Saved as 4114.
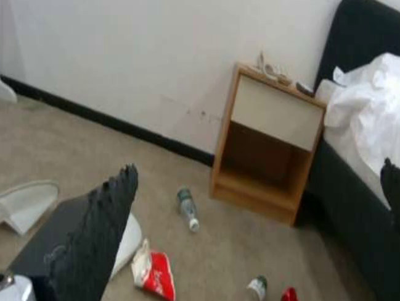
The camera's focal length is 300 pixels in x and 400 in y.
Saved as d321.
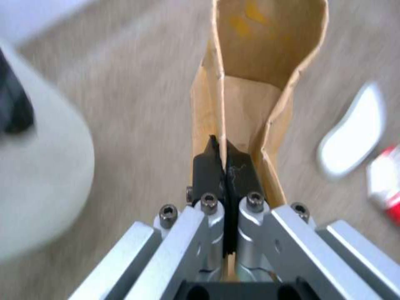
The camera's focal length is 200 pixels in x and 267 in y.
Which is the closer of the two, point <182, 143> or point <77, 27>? point <182, 143>
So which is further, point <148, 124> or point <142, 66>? point <142, 66>
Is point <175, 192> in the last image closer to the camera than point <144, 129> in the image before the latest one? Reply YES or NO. YES
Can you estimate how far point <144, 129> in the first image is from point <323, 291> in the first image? 1.050 m
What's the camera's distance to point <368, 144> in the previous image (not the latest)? 0.844 m
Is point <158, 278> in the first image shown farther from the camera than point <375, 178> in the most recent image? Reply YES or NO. YES
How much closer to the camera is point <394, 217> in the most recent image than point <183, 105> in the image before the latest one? 1.139 m
